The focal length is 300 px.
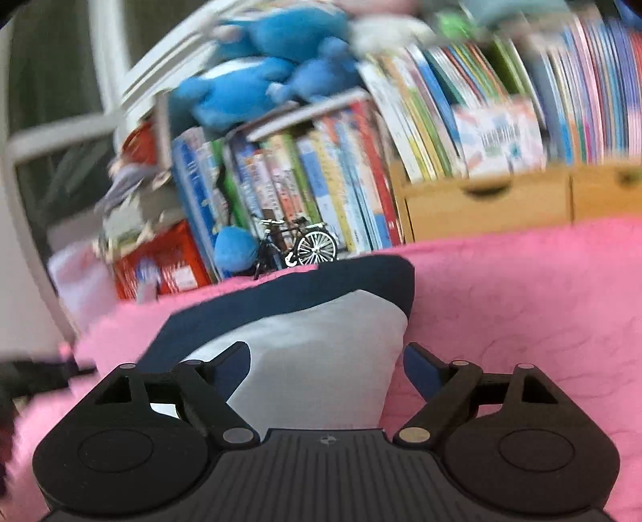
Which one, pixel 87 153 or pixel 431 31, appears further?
pixel 87 153

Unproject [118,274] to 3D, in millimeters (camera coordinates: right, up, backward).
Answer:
(-507, 2, -607)

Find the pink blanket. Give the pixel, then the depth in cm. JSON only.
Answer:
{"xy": [522, 305], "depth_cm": 22.3}

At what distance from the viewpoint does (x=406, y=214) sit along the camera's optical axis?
39.6 centimetres

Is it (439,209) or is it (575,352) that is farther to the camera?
(439,209)

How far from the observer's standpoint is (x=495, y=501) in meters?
0.034

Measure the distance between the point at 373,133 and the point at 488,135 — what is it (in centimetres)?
15.4

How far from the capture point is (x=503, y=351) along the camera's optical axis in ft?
0.614

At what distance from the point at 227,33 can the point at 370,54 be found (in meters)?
0.226

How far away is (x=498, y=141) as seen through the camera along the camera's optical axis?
31.2 centimetres

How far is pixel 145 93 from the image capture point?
635mm

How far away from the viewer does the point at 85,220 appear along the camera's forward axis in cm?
60.0

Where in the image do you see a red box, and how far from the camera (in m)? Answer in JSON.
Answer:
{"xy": [161, 261], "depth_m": 0.555}

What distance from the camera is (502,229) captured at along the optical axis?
34.1cm

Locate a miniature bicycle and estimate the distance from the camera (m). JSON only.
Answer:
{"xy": [299, 245], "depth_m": 0.466}

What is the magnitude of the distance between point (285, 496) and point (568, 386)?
187 millimetres

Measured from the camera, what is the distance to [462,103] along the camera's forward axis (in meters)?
0.355

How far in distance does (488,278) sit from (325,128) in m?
0.307

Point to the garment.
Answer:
(321, 353)

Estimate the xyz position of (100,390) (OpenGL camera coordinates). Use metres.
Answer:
(-0.066, -0.033, -0.064)

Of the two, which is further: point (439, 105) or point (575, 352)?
point (439, 105)
